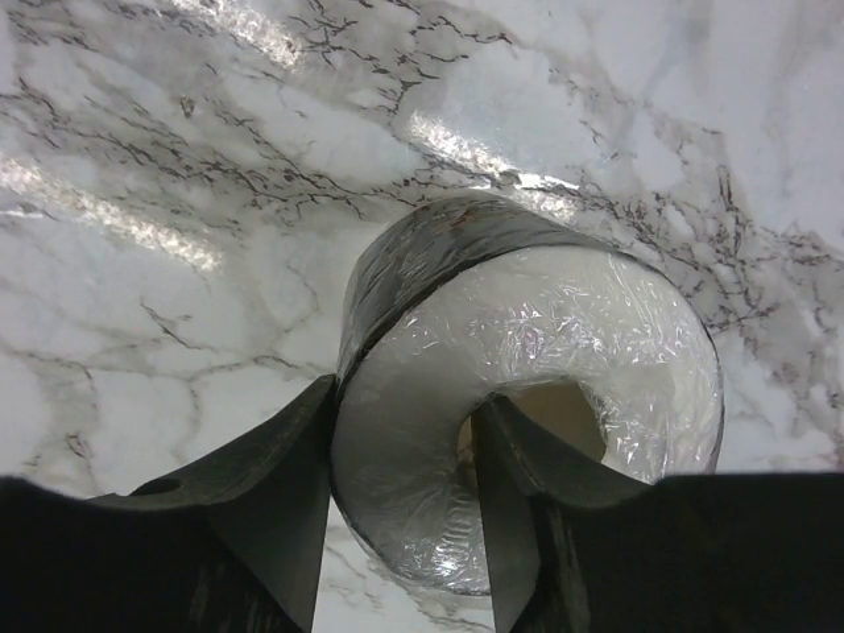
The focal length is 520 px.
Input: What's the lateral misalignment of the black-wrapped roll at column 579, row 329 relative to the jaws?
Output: Right by 0.041 m
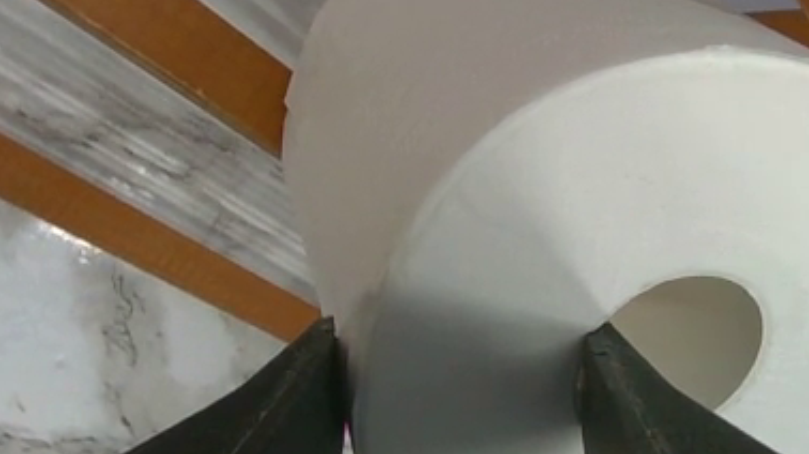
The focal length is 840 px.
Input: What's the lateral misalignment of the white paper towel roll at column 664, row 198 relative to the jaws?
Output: Right by 0.031 m
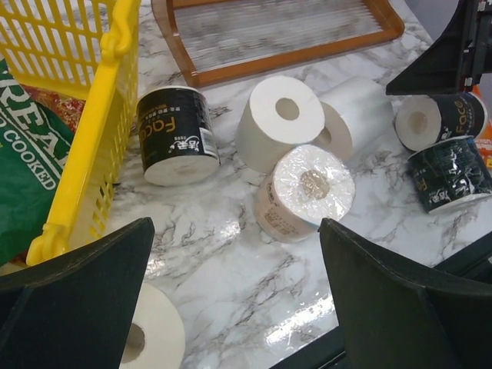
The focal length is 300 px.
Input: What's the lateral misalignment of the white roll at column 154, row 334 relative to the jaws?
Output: Left by 0.084 m
